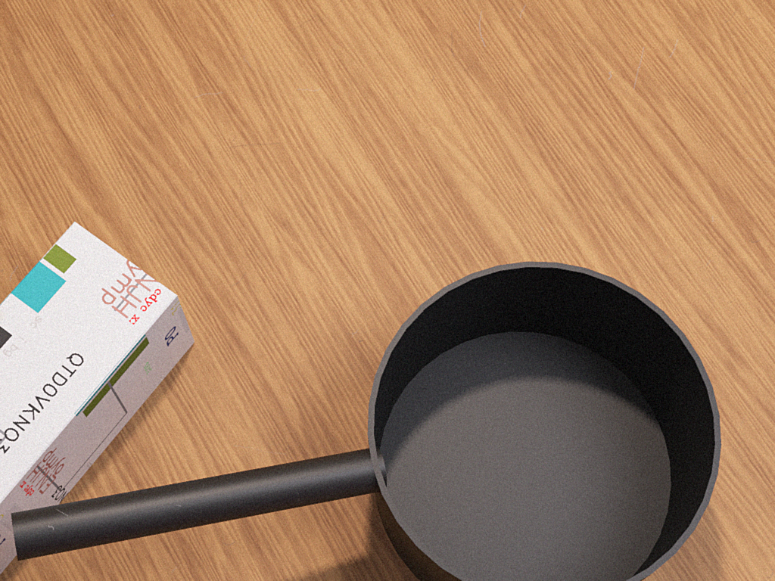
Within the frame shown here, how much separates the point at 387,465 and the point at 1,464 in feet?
0.67

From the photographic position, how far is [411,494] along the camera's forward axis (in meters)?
0.73

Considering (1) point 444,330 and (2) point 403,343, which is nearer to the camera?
(2) point 403,343

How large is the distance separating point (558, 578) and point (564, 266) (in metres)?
0.17

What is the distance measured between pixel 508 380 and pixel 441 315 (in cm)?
7.7

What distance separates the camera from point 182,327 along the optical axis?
28.94 inches

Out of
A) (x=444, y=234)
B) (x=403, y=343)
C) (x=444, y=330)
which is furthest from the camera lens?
(x=444, y=234)

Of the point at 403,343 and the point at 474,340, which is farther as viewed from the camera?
the point at 474,340

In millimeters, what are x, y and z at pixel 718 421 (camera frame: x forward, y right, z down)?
(655, 159, 63)

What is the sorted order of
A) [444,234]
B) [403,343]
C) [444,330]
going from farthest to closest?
[444,234]
[444,330]
[403,343]

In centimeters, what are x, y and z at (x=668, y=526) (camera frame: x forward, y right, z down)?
(71.0, 14.7, 12.3)

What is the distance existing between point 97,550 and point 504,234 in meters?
0.29

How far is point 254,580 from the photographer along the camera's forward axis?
72.0cm

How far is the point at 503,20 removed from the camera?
845 millimetres

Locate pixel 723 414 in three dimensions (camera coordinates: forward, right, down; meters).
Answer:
(0.755, 0.186, 0.069)

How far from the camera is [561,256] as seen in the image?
78.8 cm

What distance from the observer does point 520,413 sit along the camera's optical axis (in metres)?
0.75

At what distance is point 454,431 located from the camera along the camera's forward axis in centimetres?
74.6

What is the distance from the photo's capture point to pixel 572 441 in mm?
744

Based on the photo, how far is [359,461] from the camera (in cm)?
64.6

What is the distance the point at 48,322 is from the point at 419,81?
277 mm

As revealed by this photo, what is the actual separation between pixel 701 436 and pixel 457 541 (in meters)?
0.14

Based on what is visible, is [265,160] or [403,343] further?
[265,160]
